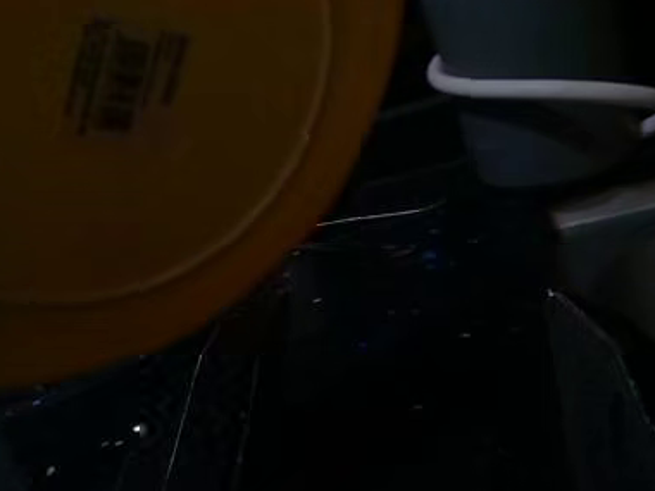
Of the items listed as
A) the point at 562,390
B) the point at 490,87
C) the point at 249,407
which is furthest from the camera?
the point at 490,87

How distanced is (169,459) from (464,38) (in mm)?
362

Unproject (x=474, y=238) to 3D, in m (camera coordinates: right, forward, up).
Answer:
(0.082, 0.383, 0.004)

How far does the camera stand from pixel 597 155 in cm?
39.8

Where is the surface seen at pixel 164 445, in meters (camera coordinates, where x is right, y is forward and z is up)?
(-0.016, 0.072, -0.020)

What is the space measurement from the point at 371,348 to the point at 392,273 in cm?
7.7

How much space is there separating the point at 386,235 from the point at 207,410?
357 millimetres

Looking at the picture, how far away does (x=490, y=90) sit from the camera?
0.383 meters

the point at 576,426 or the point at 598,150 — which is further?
the point at 598,150

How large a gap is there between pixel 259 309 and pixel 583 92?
318mm

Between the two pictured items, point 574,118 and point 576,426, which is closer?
point 576,426

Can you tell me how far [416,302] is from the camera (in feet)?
1.098

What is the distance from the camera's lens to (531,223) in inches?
15.18

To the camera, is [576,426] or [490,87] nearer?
[576,426]

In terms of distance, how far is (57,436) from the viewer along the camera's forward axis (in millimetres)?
339

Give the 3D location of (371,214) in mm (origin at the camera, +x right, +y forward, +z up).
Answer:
(30, 471, 22)

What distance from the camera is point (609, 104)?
36.4 centimetres

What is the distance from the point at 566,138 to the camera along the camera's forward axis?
0.393 meters

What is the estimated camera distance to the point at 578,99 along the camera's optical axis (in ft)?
1.193

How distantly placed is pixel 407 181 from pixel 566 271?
16.1 centimetres

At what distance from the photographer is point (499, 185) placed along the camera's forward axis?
0.430m

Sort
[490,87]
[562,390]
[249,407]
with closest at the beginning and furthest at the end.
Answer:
[249,407], [562,390], [490,87]
